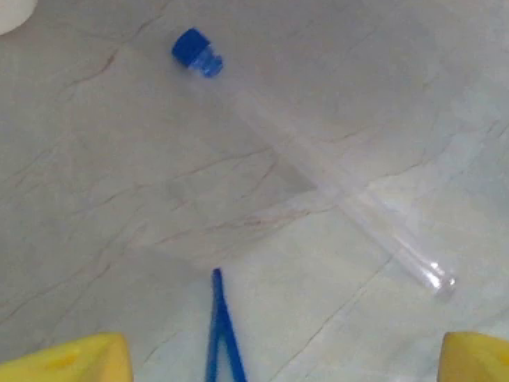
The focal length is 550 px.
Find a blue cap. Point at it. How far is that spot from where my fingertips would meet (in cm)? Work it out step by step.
Where the fingertips would meet: at (285, 362), depth ≈ 9.3 cm
Blue cap: at (197, 50), depth ≈ 23.4 cm
Ahead = object depth - fingertip depth = 23.4 - 9.3 = 14.1 cm
Right of the fingertips ≈ -3.6 cm
Down from the fingertips ≈ -8.0 cm
Distance = √(ahead² + right² + down²) = √(14.1² + (-3.6)² + (-8.0)²) = 16.6 cm
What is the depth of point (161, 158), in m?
0.23
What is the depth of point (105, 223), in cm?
20.9
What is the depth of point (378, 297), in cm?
23.5
